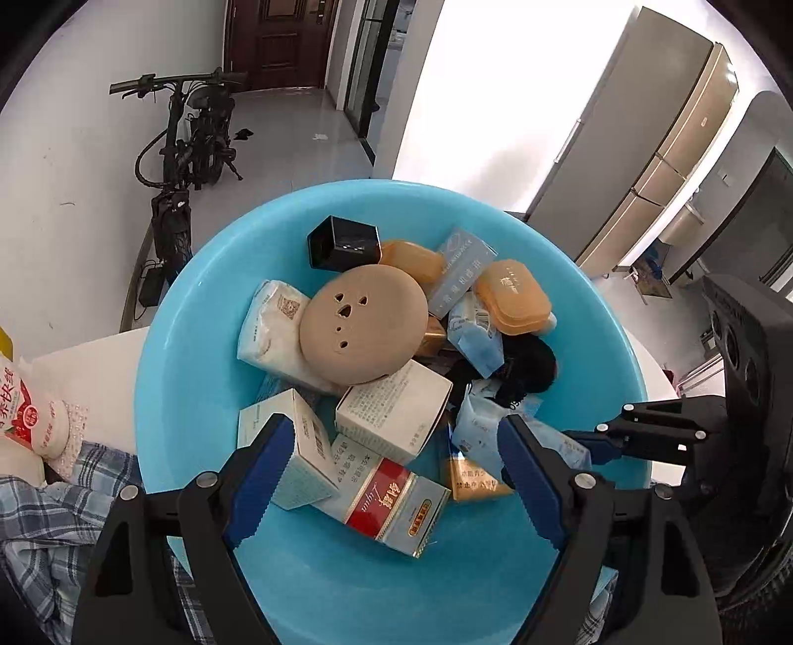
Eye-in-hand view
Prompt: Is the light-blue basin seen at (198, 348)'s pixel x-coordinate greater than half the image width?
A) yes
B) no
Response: B

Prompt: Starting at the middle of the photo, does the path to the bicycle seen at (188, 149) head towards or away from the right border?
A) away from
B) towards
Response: A

